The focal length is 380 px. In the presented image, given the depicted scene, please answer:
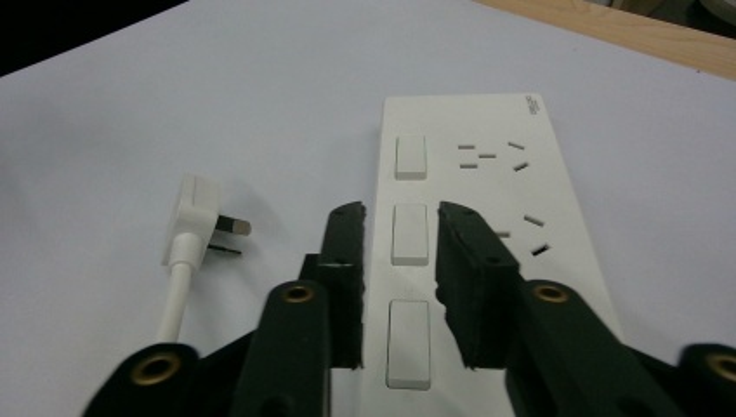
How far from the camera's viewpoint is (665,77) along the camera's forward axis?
0.776ft

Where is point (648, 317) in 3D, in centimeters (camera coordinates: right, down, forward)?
(11.1, 4.3, 14.7)

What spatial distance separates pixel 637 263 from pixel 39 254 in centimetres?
29.0

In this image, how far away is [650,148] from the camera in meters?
0.202

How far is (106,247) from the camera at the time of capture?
194mm

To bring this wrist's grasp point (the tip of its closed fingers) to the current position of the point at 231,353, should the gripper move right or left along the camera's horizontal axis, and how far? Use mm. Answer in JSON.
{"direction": "left", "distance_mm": 32}

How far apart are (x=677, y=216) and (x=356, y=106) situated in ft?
0.599

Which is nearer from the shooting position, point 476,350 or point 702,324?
point 476,350

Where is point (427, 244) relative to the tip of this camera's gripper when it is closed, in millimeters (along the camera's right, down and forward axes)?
(15, 7, 35)

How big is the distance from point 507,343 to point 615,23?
356 mm

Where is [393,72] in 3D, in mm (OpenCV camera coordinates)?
(18, -97, 269)

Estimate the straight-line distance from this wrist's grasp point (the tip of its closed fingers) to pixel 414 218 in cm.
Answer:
4.5

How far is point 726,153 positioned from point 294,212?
22.7 cm

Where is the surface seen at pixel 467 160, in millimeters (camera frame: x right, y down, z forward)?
(46, -22, 174)

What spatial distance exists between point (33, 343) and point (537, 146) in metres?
0.242

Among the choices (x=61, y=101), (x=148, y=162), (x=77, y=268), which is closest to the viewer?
(x=77, y=268)

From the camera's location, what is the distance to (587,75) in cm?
24.6

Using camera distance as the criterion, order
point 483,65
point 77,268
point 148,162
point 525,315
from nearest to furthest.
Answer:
point 525,315, point 77,268, point 148,162, point 483,65

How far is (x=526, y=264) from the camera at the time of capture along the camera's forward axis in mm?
139

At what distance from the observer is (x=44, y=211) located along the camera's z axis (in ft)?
0.703

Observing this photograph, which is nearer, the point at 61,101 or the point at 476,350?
the point at 476,350

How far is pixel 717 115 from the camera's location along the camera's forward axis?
0.212 metres

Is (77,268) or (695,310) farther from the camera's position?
(77,268)

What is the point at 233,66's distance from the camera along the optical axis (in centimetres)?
29.4

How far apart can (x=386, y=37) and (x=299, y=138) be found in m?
0.128

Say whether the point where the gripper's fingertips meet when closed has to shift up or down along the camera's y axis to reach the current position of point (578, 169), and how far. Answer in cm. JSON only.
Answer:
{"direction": "up", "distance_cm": 2.7}

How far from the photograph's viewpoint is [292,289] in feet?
0.234
